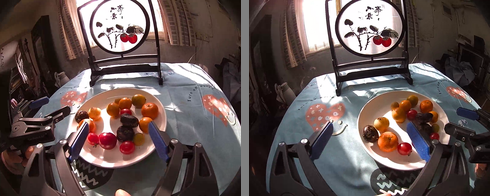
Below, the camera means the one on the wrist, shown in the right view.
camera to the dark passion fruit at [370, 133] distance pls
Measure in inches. 7.4 in.
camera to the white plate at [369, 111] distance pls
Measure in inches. 10.6 in.
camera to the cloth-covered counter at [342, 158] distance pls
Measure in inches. 7.0 in.
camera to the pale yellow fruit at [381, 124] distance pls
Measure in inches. 8.2 in.
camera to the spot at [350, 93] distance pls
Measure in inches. 14.8 in.
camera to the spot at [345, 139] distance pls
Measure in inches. 8.7 in.
